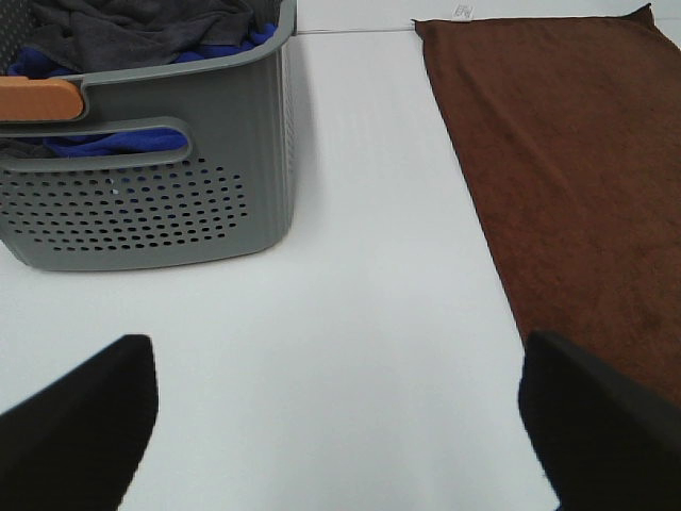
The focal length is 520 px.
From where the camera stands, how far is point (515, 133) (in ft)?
1.85

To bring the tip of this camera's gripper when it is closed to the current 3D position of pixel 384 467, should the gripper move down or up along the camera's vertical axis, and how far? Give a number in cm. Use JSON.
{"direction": "down", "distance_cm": 12.1}

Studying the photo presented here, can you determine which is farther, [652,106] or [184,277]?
[652,106]

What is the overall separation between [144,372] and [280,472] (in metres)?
0.26

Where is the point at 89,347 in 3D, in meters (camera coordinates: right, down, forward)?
(-0.188, 0.087, 0.400)

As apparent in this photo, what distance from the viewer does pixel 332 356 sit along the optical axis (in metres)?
0.39

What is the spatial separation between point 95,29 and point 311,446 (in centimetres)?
45.1

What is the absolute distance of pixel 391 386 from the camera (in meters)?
0.38

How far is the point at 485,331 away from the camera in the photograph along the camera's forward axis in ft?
1.34

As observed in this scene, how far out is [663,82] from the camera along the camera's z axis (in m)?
0.62

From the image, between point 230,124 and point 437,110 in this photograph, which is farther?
point 437,110

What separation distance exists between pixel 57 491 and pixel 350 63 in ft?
2.07

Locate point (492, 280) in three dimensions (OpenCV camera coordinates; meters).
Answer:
(0.128, 0.040, 0.439)

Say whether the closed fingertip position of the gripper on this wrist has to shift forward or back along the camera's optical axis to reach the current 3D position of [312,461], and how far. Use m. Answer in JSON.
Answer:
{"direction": "forward", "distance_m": 0.224}

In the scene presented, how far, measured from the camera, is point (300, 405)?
0.37m

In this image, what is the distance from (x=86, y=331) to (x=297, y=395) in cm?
17.3

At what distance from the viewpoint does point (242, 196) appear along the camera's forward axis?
39.3 cm

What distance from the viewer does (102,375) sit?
0.313ft

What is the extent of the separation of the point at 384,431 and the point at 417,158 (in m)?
0.28

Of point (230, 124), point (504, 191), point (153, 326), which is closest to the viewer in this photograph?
point (230, 124)

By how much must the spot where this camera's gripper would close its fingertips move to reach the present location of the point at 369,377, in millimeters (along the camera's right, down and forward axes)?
(23, 74, 262)

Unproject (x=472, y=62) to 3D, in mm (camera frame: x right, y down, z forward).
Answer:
(167, -211, 656)

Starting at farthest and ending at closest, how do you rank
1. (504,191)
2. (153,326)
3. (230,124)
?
(504,191), (153,326), (230,124)

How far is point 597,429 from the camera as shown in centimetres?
9.2

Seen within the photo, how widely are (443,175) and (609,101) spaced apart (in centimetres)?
23.6

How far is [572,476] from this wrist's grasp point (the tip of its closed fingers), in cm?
5.1
